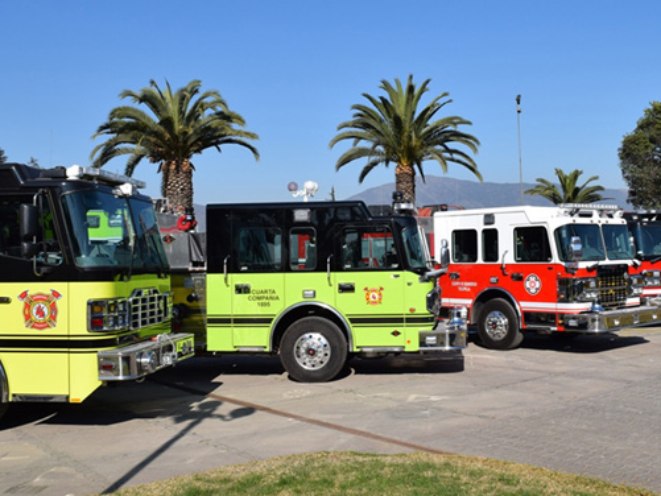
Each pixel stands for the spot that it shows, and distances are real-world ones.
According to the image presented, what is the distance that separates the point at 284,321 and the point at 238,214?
5.64ft

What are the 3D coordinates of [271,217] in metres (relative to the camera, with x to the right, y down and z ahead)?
(-0.87, -0.46, 10.98)

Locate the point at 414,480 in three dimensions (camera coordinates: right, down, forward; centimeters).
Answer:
(66, 181, 575)

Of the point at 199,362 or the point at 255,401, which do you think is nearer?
the point at 255,401

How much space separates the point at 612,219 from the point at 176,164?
59.2ft

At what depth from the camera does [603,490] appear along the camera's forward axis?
551 centimetres

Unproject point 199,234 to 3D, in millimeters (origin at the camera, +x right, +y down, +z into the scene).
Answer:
(-2021, -215, 11623)

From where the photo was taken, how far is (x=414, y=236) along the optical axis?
11.1 meters

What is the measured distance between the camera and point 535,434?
7.54 metres

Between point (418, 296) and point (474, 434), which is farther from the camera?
point (418, 296)

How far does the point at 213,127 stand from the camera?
2757 cm

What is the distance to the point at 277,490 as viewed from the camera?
5.71 metres

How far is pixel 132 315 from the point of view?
8.45 meters

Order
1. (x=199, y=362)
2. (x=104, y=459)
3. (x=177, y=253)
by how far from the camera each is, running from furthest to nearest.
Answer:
(x=199, y=362) → (x=177, y=253) → (x=104, y=459)

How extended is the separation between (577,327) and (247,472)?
805 centimetres

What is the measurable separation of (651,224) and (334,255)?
10508mm

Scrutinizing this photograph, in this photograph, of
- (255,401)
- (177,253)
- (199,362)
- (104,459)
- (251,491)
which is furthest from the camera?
(199,362)

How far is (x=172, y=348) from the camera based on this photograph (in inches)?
353

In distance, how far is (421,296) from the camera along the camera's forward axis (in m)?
10.7

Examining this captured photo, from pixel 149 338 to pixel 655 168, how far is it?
53363 mm

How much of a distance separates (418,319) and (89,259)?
15.5 feet

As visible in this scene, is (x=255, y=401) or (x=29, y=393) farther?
(x=255, y=401)

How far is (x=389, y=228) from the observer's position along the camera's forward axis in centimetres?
1071
